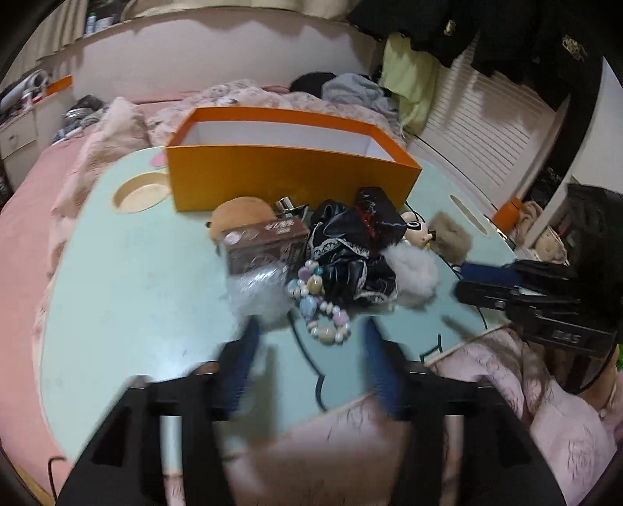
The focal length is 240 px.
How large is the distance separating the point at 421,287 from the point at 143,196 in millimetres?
297

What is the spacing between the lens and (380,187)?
0.763 feet

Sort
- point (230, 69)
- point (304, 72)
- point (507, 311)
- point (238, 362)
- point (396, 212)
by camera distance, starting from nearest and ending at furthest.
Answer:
1. point (238, 362)
2. point (507, 311)
3. point (396, 212)
4. point (230, 69)
5. point (304, 72)

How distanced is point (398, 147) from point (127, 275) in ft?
1.013

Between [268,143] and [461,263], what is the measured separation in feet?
0.922

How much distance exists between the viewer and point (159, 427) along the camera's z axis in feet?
0.174

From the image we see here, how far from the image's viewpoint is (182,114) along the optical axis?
53.4 cm

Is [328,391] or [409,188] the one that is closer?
[328,391]

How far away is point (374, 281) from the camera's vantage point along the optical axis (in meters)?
0.168

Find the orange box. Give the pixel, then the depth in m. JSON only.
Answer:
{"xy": [288, 187], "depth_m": 0.206}

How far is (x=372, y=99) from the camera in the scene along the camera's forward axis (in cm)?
101.2

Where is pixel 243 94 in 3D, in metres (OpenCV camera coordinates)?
(-0.166, -0.414, 0.474)

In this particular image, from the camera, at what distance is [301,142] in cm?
29.5

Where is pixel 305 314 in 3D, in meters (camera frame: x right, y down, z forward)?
(-0.003, 0.036, 0.159)

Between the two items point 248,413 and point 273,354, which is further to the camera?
point 273,354

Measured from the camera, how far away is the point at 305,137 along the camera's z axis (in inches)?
11.51

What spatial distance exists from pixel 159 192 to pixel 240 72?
125.9 centimetres

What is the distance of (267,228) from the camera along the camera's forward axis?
0.503 feet
